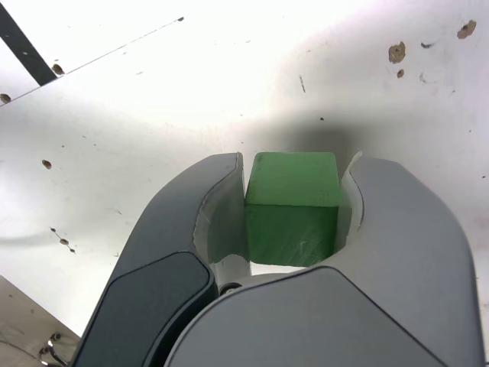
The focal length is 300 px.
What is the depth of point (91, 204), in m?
0.320
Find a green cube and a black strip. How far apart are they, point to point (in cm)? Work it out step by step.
Green cube: pixel (293, 194), depth ≈ 12.2 cm
Black strip: pixel (12, 34), depth ≈ 22.3 cm
Difference across the image ≈ 22.6 cm
Depth difference = 22.3 - 12.2 = 10.1 cm
Straight-line distance = sqrt(difference across the image^2 + depth difference^2) = sqrt(22.6^2 + 10.1^2) = 24.8 cm
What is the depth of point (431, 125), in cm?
22.3
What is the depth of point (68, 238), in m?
0.360
